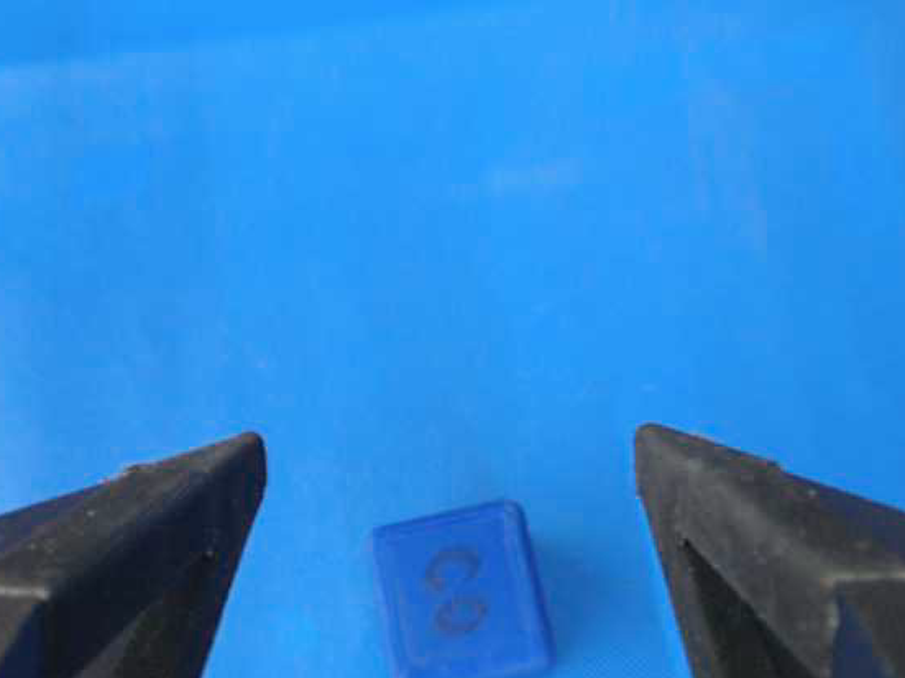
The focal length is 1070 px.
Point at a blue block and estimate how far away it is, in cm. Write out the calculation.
Position in the image: (460, 595)
Endpoints: (385, 618), (539, 585)
Apparent size = √((539 − 385)² + (618 − 585)²) = 157 px
Real size ≈ 3.8 cm
Distance = focal length × real size / apparent size = 1070 × 3.8 / 157 = 25.9 cm
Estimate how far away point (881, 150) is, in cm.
32.7
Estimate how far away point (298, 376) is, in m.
0.323
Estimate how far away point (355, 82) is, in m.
0.356
